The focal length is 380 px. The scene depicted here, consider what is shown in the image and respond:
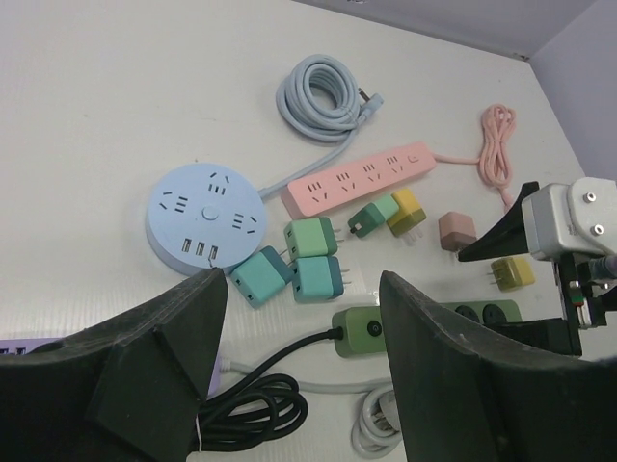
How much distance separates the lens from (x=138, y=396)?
77mm

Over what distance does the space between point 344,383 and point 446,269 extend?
20.6 cm

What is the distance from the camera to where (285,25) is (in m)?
0.538

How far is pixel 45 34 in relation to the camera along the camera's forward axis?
38.1 centimetres

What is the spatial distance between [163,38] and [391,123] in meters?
0.318

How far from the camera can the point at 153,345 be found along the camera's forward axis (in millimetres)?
84

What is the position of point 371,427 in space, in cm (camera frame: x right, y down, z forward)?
(5.3, 17.4, 33.6)

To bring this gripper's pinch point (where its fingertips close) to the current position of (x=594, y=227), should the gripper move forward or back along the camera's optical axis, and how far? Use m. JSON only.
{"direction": "forward", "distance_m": 0.053}

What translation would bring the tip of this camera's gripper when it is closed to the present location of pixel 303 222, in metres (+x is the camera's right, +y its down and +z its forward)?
(-0.005, -0.028, 0.240)

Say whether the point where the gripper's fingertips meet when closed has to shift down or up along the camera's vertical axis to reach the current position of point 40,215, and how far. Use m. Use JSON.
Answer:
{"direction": "up", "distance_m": 0.033}

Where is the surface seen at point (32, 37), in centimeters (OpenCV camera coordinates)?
(-28.1, -19.8, 37.4)

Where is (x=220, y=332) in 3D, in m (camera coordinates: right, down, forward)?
(-0.035, 0.037, 0.141)

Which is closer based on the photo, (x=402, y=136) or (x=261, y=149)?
(x=261, y=149)

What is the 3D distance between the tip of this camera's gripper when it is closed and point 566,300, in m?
0.195

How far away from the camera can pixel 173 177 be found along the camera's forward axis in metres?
0.346

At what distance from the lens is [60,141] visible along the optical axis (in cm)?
34.6

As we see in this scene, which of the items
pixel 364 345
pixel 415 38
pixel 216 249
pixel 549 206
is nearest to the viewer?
pixel 549 206

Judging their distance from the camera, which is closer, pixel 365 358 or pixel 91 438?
pixel 91 438

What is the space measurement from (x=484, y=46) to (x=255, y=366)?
80.1 centimetres

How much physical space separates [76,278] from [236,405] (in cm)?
16.8

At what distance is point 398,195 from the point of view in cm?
44.1

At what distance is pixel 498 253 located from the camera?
0.345 m

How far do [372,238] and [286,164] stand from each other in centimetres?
13.4

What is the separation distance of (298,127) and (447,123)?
11.17 inches

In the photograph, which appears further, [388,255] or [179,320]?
[388,255]

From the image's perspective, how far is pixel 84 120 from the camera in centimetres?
36.3

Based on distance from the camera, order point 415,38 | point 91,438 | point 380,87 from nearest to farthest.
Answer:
point 91,438, point 380,87, point 415,38
